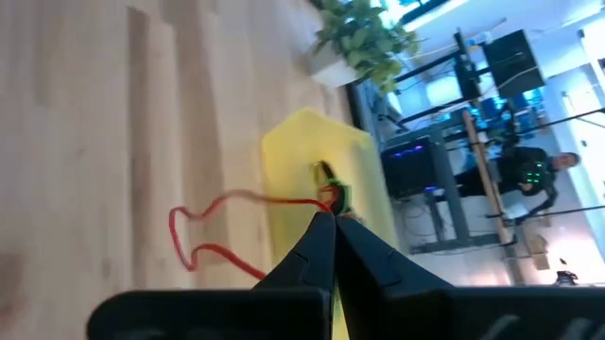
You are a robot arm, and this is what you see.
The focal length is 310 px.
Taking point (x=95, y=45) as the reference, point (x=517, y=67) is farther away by two hundred forty-two centimetres.
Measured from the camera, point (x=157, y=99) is twenty-six centimetres away.
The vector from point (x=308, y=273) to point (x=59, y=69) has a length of twenty-four centimetres.
